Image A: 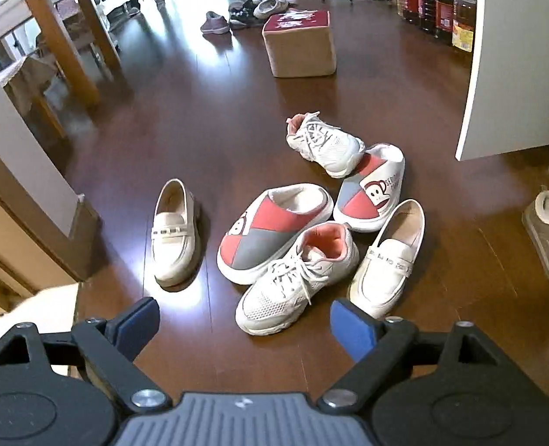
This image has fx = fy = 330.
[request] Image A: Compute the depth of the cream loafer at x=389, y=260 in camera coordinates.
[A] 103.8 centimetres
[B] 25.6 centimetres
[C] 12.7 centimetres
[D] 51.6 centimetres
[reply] [D] 51.6 centimetres
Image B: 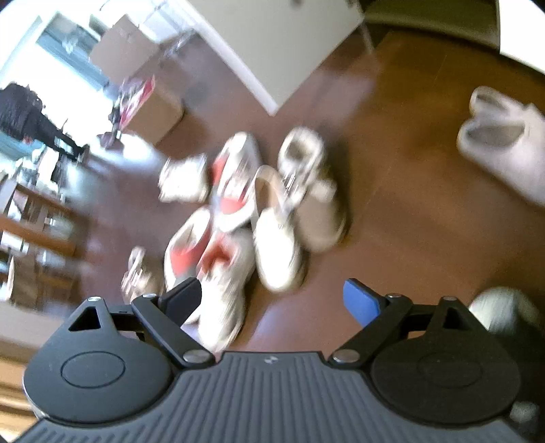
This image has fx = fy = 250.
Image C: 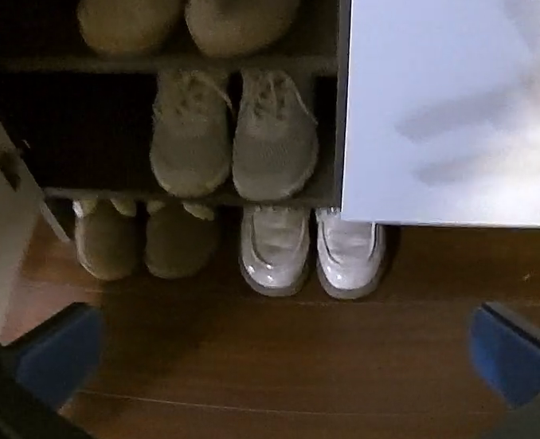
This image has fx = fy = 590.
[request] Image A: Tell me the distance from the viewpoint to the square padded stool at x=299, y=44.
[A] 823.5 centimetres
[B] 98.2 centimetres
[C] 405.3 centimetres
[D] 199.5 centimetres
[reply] [B] 98.2 centimetres
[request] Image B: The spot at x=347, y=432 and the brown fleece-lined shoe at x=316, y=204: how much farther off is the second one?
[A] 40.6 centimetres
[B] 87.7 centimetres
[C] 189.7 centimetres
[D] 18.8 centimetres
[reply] [A] 40.6 centimetres
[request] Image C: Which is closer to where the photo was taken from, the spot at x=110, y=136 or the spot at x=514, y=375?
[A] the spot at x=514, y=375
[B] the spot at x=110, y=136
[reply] [A] the spot at x=514, y=375
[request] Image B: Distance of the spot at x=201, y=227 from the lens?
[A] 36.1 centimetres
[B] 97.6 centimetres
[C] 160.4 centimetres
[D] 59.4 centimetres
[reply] [D] 59.4 centimetres
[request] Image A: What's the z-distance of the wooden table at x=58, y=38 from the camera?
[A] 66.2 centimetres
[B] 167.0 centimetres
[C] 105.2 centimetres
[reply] [C] 105.2 centimetres
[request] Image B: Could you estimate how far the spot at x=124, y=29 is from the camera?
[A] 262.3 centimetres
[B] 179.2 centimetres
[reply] [B] 179.2 centimetres
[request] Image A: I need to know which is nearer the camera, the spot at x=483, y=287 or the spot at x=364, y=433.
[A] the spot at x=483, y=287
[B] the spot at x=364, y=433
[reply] [B] the spot at x=364, y=433
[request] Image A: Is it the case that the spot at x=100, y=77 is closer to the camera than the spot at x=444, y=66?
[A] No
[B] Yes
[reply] [A] No
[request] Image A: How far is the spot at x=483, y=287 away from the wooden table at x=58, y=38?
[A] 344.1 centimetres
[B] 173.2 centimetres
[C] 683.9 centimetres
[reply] [B] 173.2 centimetres
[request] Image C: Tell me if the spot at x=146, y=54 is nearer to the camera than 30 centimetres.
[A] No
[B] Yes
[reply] [A] No
